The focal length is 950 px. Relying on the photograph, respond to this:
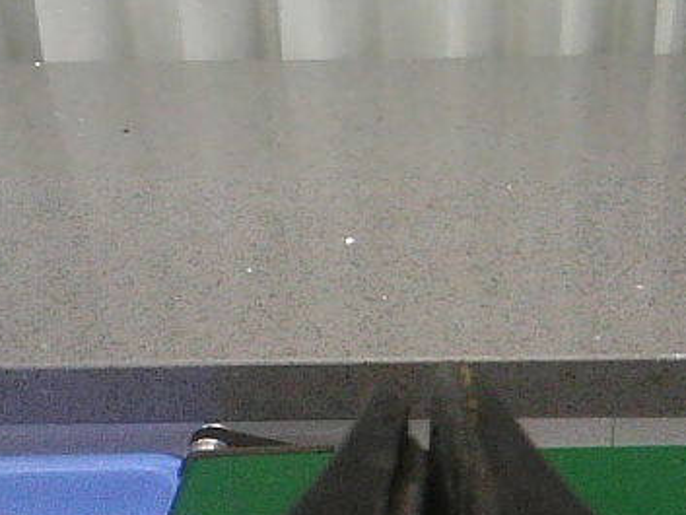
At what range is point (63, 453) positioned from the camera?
586 mm

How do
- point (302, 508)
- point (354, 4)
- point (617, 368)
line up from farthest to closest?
point (354, 4) → point (617, 368) → point (302, 508)

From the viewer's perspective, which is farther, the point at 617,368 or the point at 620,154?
the point at 620,154

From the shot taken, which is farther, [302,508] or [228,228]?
[228,228]

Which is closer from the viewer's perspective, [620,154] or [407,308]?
[407,308]

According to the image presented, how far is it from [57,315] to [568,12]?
0.715 metres

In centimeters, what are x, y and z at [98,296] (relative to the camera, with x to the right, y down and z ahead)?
(-15.4, 2.4, 62.7)

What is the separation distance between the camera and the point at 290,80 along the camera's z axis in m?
1.060

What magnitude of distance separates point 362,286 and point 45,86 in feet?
1.993

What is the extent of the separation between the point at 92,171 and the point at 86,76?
1.034ft

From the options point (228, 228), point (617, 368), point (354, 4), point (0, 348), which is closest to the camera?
point (617, 368)

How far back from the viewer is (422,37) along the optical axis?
3.693 feet

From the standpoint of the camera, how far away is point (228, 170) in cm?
81.6

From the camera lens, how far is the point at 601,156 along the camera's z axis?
797 mm

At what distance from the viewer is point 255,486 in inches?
19.12

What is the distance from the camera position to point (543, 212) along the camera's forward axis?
70.1 cm

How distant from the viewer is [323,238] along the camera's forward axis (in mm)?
683

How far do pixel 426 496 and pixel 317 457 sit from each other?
390 millimetres

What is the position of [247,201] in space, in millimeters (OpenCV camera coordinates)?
(-74, -44, 753)

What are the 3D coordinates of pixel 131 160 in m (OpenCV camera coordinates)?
(-0.182, -0.085, 0.848)

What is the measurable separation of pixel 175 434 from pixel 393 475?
0.492 m

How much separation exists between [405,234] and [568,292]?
139 millimetres

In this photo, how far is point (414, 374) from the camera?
537 millimetres
